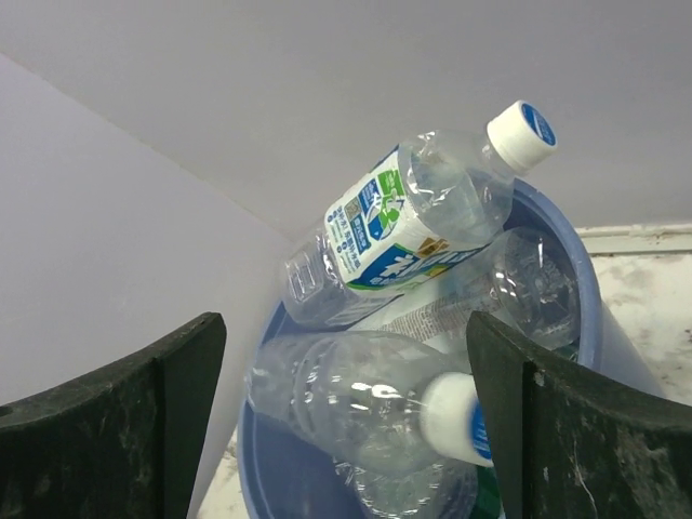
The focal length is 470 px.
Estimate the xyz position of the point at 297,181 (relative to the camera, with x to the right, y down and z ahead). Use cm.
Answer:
(-7.1, -11.7, 70.4)

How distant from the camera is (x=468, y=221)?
0.233 metres

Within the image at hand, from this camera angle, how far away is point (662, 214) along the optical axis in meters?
0.454

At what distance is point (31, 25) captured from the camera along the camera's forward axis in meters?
0.597

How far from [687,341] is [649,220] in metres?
0.137

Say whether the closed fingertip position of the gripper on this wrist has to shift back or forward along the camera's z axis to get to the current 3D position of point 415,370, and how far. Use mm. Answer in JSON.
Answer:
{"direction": "forward", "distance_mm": 79}

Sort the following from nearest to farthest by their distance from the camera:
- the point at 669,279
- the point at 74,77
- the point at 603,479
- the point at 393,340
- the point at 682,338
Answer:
1. the point at 603,479
2. the point at 393,340
3. the point at 682,338
4. the point at 669,279
5. the point at 74,77

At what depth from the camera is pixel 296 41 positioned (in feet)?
1.439

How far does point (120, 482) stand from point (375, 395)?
16.0 cm

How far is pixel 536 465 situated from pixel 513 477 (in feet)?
0.056

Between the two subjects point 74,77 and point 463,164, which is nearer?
point 463,164

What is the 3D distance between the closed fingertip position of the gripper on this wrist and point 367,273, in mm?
113

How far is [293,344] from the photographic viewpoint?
0.295 meters

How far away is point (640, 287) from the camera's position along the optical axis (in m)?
0.447

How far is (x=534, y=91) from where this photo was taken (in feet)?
1.248

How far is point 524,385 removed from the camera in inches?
3.81

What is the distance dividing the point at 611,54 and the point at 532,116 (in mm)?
172

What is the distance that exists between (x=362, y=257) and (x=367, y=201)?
1.22 inches

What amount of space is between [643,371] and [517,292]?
157 millimetres

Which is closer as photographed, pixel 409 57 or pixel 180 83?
pixel 409 57

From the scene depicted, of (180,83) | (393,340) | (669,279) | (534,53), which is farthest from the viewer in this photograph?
(180,83)

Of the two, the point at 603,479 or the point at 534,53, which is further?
the point at 534,53

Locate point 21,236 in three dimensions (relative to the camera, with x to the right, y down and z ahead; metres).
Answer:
(-0.460, -0.033, 0.677)

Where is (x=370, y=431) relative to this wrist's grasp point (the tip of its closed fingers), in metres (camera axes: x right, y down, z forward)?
(0.013, 0.067, 0.085)

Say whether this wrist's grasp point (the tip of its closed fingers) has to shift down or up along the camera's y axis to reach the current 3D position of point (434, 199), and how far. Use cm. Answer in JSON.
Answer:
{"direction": "up", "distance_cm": 4.9}

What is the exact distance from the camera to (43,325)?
68.8cm

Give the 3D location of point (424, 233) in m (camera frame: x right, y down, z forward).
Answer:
(0.039, -0.013, 0.232)
